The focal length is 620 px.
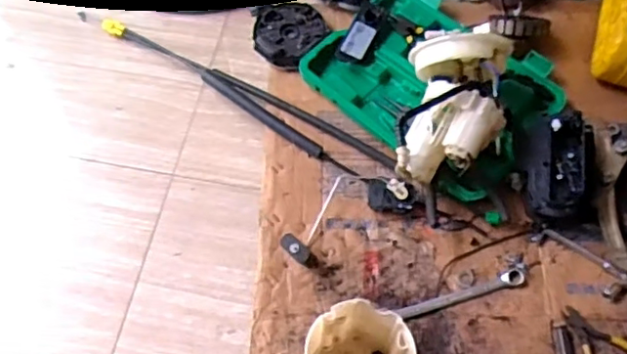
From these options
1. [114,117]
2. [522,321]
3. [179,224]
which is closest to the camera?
[522,321]

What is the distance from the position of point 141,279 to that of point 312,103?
31.3cm

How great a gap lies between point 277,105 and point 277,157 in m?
0.08

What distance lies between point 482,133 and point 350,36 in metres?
0.25

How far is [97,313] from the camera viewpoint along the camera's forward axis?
0.72 meters

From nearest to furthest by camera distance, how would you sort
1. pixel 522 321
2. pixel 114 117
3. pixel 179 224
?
pixel 522 321 < pixel 179 224 < pixel 114 117

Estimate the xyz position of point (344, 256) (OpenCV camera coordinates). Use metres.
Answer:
(0.036, 0.094, 0.732)

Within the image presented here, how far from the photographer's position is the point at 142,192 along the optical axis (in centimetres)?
79.4

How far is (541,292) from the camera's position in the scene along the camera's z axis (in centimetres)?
70.3

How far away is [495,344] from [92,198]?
0.53 meters

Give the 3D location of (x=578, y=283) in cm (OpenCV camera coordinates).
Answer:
(30.4, 12.2, 71.3)

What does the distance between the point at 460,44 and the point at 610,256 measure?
29.8 centimetres

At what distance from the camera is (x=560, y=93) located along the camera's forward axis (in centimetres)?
80.2

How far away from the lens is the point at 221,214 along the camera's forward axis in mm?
774

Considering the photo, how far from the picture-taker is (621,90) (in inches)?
32.29

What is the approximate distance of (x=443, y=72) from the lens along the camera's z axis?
0.76 meters

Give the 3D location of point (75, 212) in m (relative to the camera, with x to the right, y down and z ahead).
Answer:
(-0.306, 0.046, 0.799)

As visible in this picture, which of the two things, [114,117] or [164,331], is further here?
[114,117]

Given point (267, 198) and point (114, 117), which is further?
point (114, 117)

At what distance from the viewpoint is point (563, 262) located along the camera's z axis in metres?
0.72

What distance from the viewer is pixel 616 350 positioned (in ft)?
2.18

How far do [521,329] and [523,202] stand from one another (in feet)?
0.50

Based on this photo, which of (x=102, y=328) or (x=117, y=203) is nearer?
(x=102, y=328)
